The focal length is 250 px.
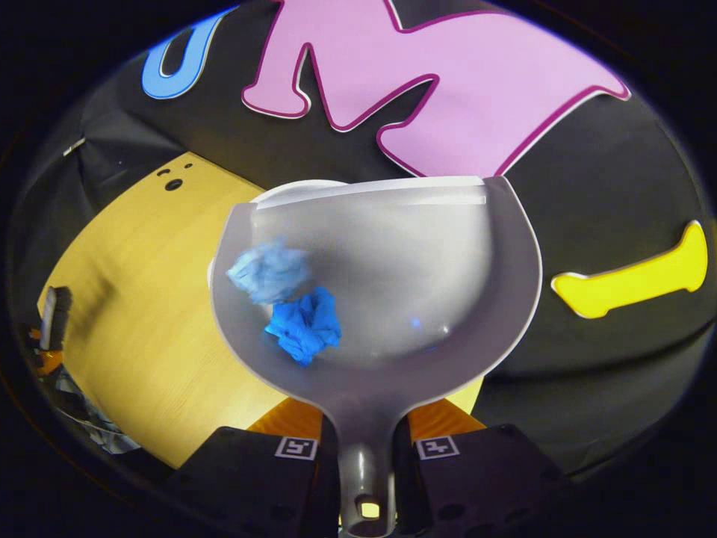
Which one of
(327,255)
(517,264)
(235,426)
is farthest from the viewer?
(235,426)

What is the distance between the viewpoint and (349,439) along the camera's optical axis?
0.256 feet

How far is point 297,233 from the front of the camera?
169 mm

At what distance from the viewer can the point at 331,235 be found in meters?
0.17

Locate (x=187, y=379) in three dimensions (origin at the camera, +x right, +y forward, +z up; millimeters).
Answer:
(-256, 250, -184)

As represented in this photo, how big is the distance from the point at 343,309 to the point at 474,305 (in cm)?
8.5

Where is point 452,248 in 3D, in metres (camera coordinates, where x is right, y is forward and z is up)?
(0.063, 0.149, 0.016)

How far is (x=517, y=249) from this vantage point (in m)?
0.12

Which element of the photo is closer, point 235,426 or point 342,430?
point 342,430

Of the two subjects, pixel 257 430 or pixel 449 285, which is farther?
pixel 449 285

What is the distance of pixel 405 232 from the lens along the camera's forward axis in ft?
0.51

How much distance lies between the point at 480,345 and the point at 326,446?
9.5cm

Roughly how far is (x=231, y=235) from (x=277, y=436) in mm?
146

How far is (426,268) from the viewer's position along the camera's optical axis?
0.15m

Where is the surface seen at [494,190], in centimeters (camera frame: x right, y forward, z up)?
(9.7, 14.2, 6.4)

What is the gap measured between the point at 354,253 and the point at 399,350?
7.8 centimetres

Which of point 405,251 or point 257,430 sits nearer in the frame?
point 257,430

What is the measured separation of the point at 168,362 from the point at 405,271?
1.210ft

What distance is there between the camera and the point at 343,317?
0.15 m

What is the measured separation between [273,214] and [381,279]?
97 millimetres

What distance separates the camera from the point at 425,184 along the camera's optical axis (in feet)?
0.50

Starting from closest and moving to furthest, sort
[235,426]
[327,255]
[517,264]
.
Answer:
[517,264] < [327,255] < [235,426]

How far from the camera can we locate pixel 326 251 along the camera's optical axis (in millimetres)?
167
